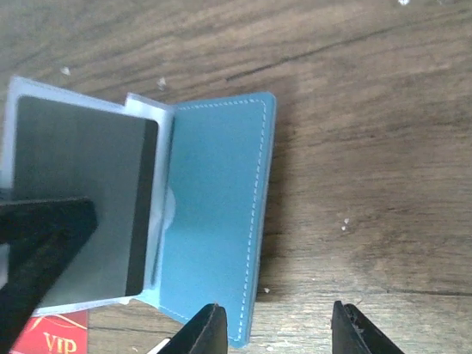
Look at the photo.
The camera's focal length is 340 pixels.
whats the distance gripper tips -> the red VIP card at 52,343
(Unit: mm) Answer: 191 millimeters
